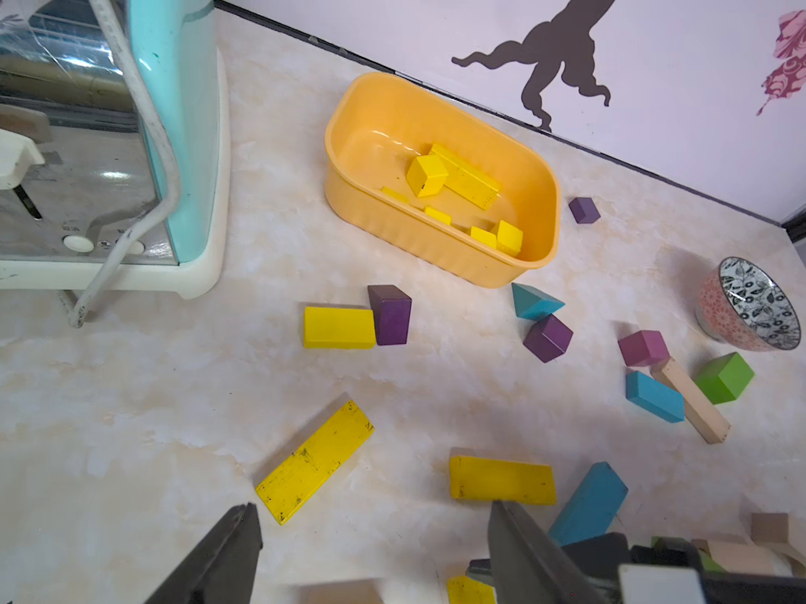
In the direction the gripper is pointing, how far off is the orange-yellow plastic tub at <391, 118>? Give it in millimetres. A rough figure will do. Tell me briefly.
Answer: About 409 millimeters.
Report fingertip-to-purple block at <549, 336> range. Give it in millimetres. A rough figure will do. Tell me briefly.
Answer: 316 millimeters in a straight line.
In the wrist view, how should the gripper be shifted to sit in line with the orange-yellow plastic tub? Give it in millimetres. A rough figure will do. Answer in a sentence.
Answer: I'd say 23 millimeters right and 87 millimeters up.
